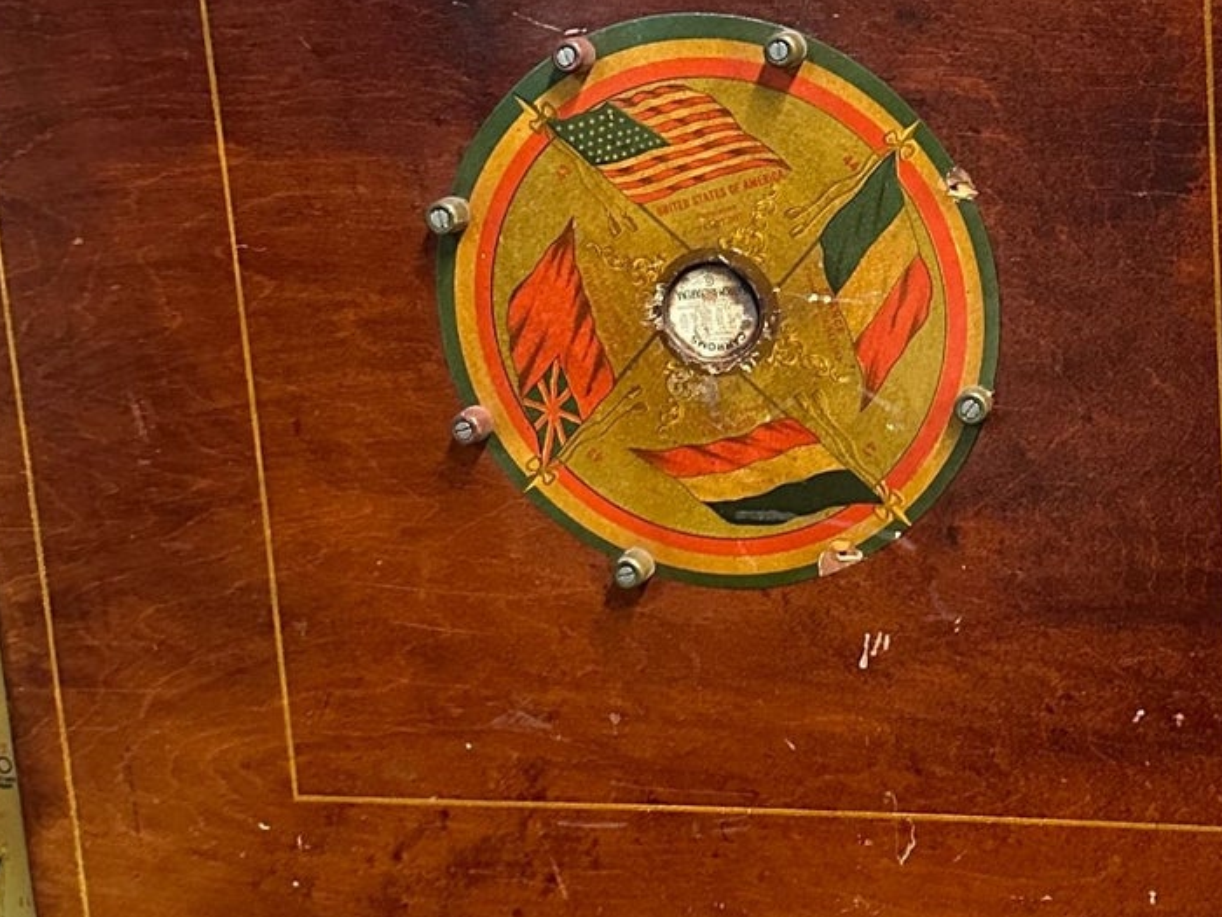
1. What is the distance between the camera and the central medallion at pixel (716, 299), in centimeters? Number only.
98.9
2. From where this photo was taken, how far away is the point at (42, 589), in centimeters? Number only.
105.0
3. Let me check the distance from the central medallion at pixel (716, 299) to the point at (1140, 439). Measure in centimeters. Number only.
14.3
